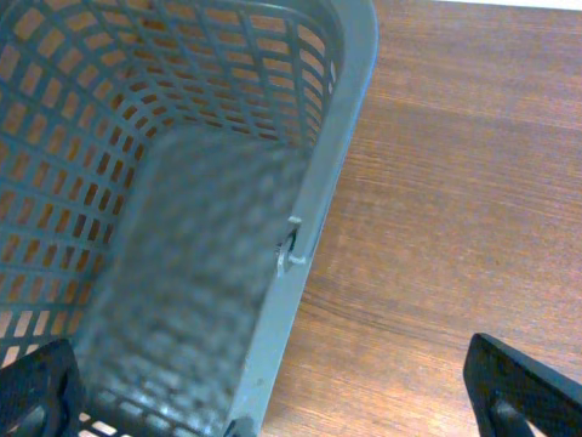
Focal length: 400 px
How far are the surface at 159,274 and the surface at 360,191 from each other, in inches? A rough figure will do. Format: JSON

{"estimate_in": 10}

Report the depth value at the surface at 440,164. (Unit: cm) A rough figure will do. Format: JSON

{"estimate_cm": 47}

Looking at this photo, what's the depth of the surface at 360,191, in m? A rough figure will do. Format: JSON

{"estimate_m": 0.48}

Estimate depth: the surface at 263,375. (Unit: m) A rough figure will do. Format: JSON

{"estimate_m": 0.19}

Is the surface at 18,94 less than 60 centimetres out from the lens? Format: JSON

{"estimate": true}

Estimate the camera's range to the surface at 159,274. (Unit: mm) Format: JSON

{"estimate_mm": 468}

